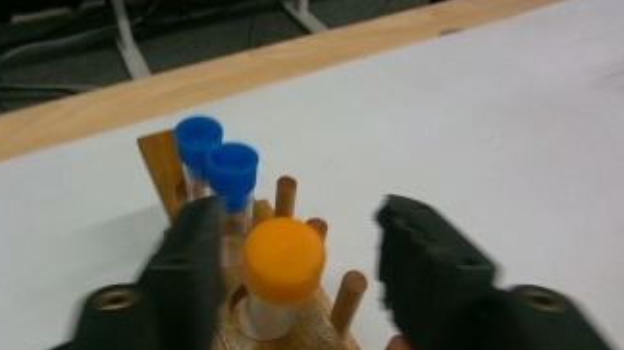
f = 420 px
What would you say the width of the orange cap near (286,256) is? ~0.019 m
As seen in the photo, which lies farther from the camera: the blue cap near (199,133) or the orange cap near (286,256)? The blue cap
how far is the blue cap near (199,133) from the orange cap near (286,256) in real life ~0.064 m
